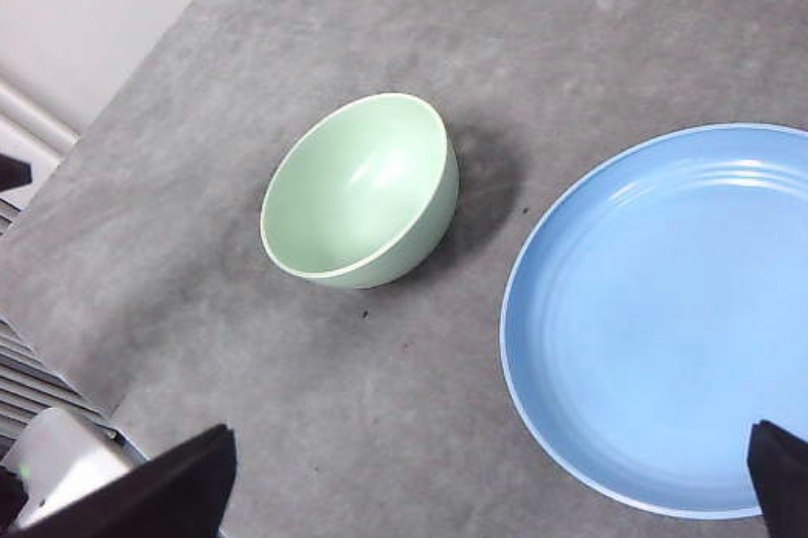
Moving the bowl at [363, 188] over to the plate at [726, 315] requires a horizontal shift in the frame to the right.
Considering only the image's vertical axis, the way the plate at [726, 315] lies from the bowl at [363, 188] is down.
